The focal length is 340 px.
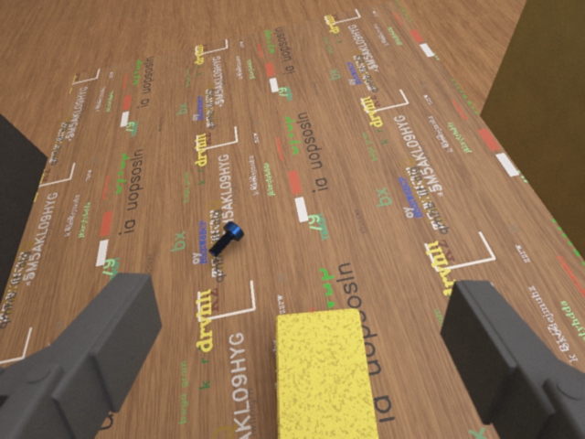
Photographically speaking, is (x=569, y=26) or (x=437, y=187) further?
(x=569, y=26)

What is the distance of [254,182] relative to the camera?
0.408 m

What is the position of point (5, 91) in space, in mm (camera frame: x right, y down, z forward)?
(-1612, -720, 1898)

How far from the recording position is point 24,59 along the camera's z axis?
2063 millimetres

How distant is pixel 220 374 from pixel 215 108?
0.361 m

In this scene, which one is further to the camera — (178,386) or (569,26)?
(569,26)

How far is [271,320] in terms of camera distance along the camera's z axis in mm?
315

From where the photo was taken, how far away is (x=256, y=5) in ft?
6.653

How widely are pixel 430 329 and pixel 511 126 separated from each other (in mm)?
663

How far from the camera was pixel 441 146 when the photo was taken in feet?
1.303

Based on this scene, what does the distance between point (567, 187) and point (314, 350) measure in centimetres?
64.4

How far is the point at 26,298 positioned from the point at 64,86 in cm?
193.0

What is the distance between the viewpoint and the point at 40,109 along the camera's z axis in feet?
5.743

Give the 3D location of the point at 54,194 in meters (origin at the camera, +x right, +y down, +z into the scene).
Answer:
(-0.313, -0.033, 0.444)

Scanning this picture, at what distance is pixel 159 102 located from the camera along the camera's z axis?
0.520 metres

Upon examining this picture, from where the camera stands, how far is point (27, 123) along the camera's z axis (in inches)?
66.95

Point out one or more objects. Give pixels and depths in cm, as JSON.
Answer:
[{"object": "bolt", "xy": [227, 238], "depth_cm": 35.1}, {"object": "sponge", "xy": [323, 377], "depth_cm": 25.0}]

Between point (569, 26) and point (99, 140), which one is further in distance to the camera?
point (569, 26)
